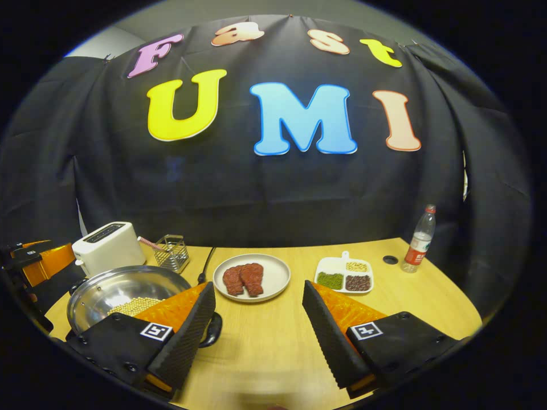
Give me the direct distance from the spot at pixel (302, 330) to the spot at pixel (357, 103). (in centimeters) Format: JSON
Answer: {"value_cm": 79.3}
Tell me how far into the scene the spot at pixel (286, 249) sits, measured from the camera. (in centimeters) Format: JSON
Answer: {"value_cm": 64.5}
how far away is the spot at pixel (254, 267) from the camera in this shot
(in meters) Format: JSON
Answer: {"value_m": 0.496}
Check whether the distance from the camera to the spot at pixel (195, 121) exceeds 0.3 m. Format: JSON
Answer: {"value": true}
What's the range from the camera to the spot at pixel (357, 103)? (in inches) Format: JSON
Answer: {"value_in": 20.9}
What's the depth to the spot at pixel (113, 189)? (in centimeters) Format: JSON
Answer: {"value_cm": 58.0}
